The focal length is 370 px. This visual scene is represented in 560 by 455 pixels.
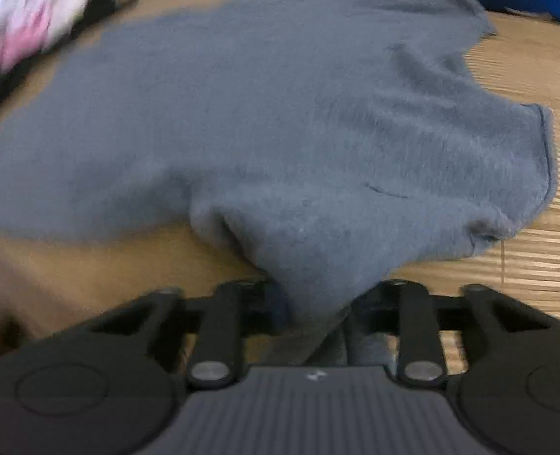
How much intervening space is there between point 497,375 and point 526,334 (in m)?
0.016

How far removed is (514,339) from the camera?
0.061 metres

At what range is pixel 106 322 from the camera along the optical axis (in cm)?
8.3

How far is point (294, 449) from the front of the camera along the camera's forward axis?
0.044 metres

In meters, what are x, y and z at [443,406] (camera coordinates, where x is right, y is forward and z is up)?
(0.025, 0.048, -0.029)

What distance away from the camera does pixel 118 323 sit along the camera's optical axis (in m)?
0.084

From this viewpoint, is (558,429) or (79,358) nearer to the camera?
(558,429)

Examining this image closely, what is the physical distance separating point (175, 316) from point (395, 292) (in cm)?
6.2

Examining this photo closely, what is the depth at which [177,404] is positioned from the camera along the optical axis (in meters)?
0.054

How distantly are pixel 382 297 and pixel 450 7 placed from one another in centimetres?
39.5

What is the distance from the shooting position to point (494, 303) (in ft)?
0.268

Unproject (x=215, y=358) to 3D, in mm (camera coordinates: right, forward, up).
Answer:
(-13, 69, -26)

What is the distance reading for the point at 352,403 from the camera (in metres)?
0.053

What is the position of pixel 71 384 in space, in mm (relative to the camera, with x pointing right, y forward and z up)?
(-39, 55, -29)

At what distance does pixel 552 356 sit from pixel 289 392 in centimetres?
5.0

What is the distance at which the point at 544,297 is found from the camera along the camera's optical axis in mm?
145

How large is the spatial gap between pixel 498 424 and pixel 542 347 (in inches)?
0.95

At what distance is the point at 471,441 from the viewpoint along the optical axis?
4.0 cm

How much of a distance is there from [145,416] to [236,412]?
0.015 meters
